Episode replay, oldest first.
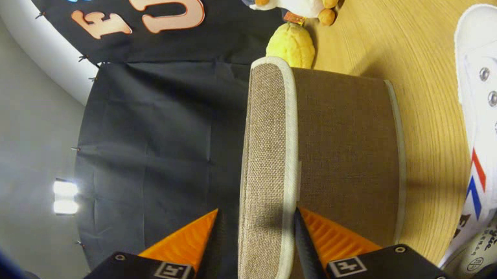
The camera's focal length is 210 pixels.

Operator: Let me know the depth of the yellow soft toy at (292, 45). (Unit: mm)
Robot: 453
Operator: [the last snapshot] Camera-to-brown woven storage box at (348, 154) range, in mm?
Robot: 183
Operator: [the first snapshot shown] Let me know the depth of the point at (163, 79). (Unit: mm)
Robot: 1163
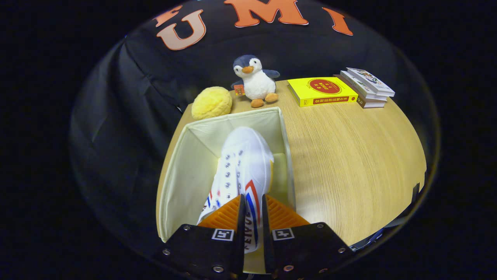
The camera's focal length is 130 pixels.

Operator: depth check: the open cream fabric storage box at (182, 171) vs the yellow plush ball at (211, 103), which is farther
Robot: yellow plush ball
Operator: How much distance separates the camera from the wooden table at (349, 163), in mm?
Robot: 258
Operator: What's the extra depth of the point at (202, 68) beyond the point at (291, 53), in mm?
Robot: 118
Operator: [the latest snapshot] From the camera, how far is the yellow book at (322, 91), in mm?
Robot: 393
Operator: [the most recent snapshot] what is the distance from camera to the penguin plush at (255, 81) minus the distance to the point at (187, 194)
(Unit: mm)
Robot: 186
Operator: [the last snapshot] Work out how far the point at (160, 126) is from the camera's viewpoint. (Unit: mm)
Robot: 772
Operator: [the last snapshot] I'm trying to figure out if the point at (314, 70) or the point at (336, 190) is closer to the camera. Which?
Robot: point at (336, 190)
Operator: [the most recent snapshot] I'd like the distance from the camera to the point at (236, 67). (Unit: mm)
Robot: 360
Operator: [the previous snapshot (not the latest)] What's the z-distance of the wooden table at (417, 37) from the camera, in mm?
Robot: 151
